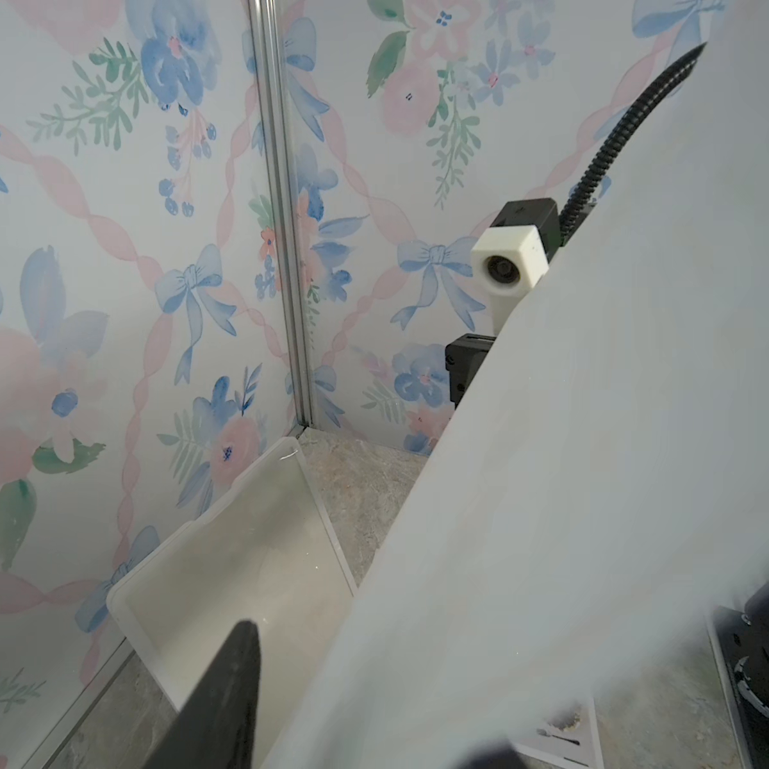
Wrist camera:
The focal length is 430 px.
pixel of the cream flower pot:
no cream flower pot visible
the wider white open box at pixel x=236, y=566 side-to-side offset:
left: 9.8 cm
